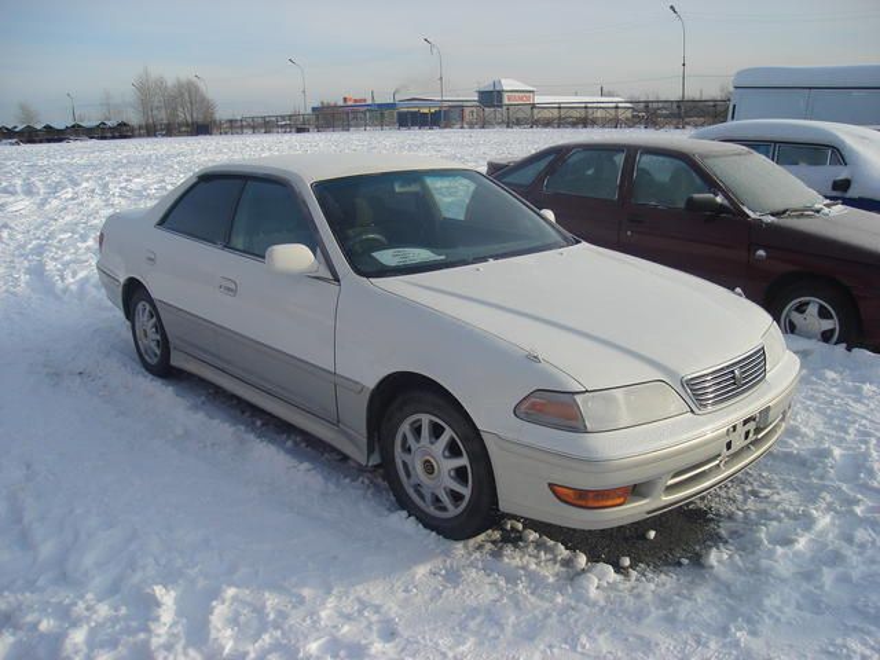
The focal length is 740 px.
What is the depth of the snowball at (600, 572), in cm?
295.3
